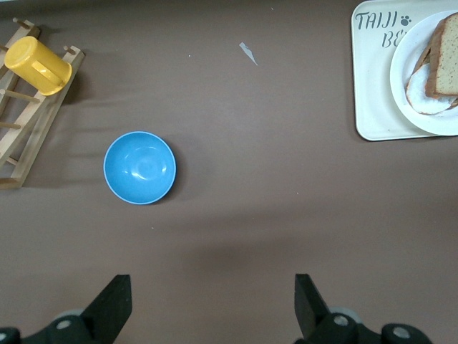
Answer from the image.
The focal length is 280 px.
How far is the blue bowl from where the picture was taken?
54.6 cm from the camera.

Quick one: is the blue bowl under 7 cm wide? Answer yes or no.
No.

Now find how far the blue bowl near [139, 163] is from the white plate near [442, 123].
59.8 cm or so.

